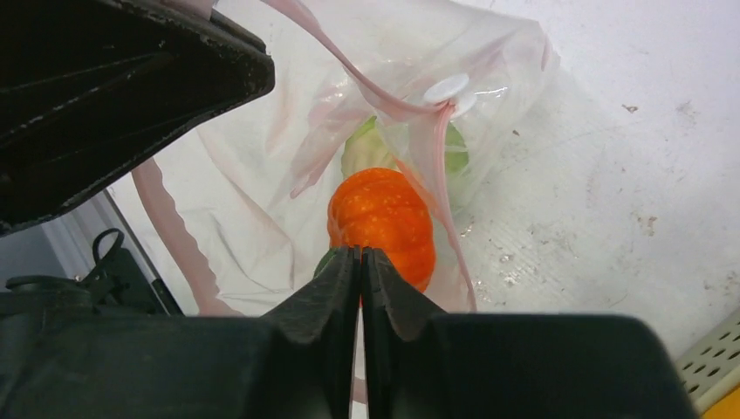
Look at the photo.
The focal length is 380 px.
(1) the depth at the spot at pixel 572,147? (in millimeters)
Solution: Around 314 mm.
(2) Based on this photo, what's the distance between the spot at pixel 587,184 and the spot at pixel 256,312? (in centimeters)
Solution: About 31 cm, straight-line.
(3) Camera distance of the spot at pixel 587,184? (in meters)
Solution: 0.30 m or so.
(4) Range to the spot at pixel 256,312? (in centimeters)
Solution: It's roughly 36 cm from the lens.
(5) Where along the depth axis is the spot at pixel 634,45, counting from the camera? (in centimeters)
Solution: Approximately 32 cm.
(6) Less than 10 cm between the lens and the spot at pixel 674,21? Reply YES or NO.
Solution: NO
